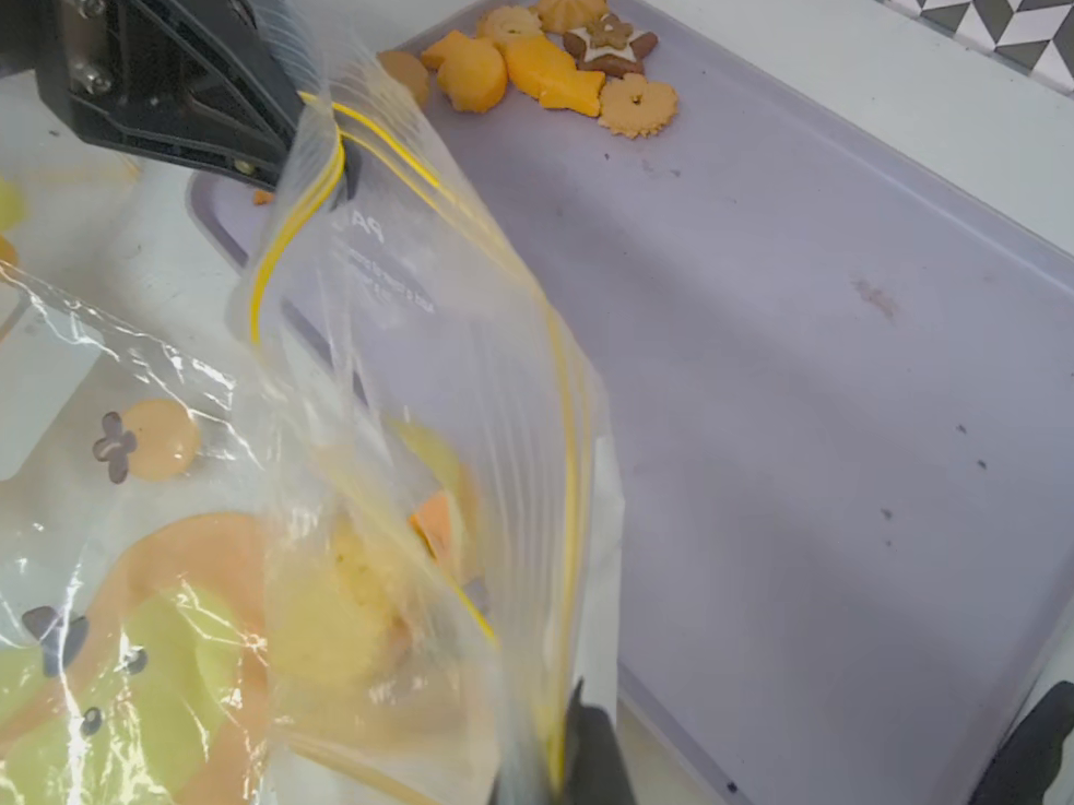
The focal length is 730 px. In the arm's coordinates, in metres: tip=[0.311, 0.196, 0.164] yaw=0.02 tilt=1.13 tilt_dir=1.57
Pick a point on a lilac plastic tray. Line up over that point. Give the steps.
Lilac plastic tray: at (899, 402)
Spot straight below the gripper: (494, 750)
Offset right in the image ≈ 0.175 m
Offset up in the image ≈ 0.149 m
Image right, in the arm's axes = (cos(yaw), sin(yaw)) = (cos(0.02), sin(0.02)) = (1.000, 0.020)
Image up, in the arm's axes = (-sin(yaw), cos(yaw)) = (-0.020, 1.000)
Move = offset right × image right + offset up × image up = 0.175 × (1.000, 0.020) + 0.149 × (-0.020, 1.000) = (0.172, 0.152) m
New position = tip + move = (0.311, 0.196) + (0.172, 0.152) = (0.483, 0.348) m
Distance to move = √(0.172² + 0.152²) = 0.230 m
Lined up before the move (within 0.02 m)? 0.230 ≥ 0.02, so no
